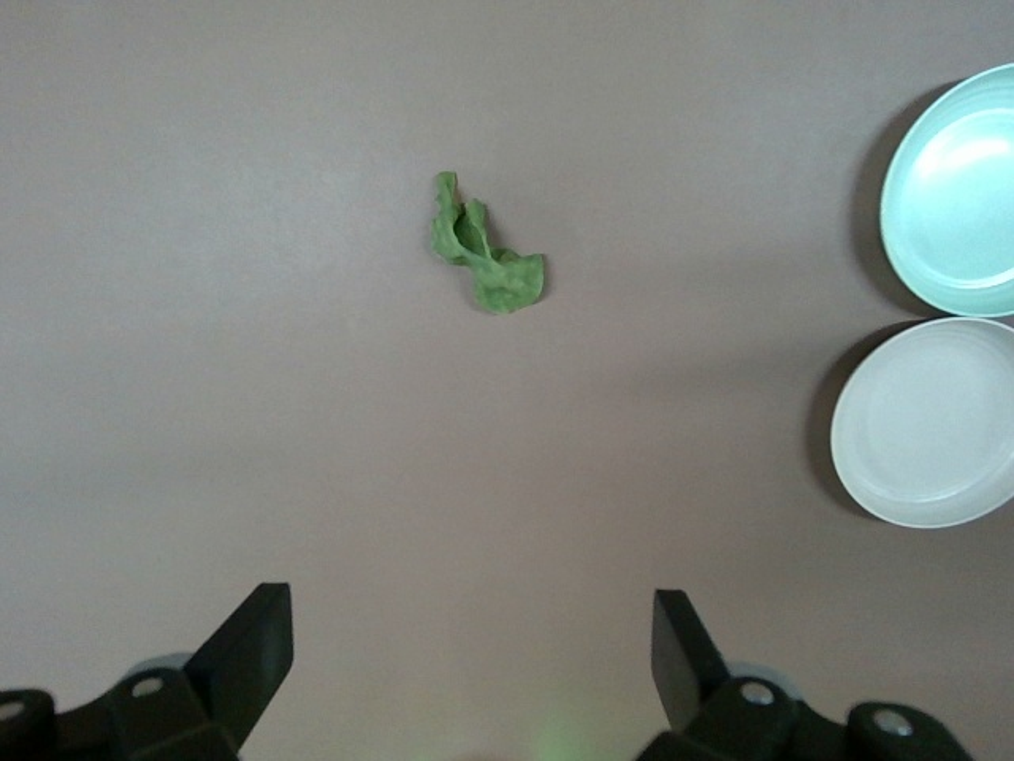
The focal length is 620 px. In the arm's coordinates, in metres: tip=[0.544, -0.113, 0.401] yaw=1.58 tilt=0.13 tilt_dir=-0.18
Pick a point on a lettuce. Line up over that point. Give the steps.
Lettuce: at (484, 267)
Going straight down, the gripper lands at: (511, 359)
Error right in the image ≈ -0.020 m
Error up in the image ≈ 0.084 m
Image right, in the arm's axes = (cos(yaw), sin(yaw)) = (cos(1.58), sin(1.58)) = (-0.009, 1.000)
Image up, in the arm's axes = (-sin(yaw), cos(yaw)) = (-1.000, -0.009)
Move = error right * image right + error up * image up = -0.020 * (-0.009, 1.000) + 0.084 * (-1.000, -0.009) = (-0.084, -0.021) m
New position = tip + move = (0.544, -0.113) + (-0.084, -0.021) = (0.460, -0.134) m
Length of the move = sqrt((-0.084)^2 + (-0.021)^2) = 0.087 m
Lined up before moving (within 0.02 m)? 0.087 >= 0.02, so no
